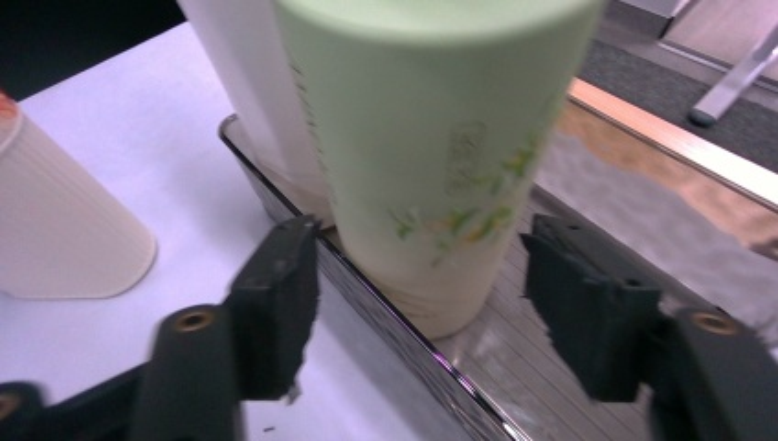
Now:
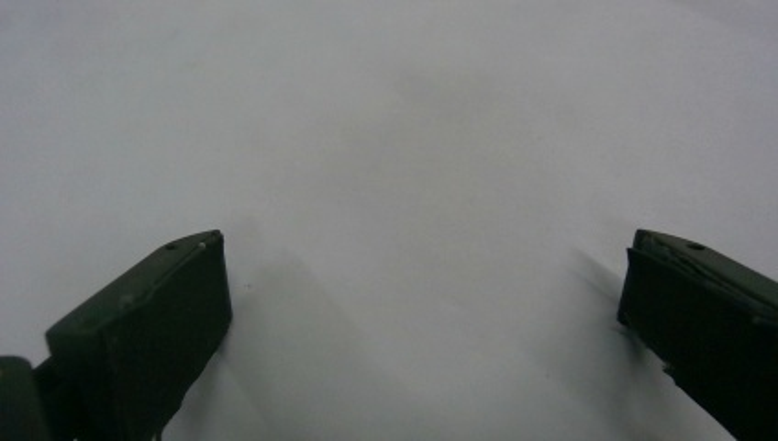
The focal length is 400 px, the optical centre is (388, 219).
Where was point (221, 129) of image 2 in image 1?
out of view
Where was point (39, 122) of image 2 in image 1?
out of view
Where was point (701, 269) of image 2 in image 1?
on the gripper
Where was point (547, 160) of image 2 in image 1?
out of view
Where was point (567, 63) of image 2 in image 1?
out of view
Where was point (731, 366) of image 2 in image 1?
on the gripper
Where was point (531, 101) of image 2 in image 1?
out of view
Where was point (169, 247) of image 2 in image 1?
on the gripper
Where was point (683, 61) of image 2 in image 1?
out of view
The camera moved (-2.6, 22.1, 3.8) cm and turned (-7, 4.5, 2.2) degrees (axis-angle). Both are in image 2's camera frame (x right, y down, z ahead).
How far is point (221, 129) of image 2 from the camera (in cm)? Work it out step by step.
In image 1: out of view, so can't triangulate
Depth by eye ≈ 12.0 cm
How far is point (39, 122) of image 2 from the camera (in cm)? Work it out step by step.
In image 1: out of view, so can't triangulate
Depth by eye ≈ 12.3 cm
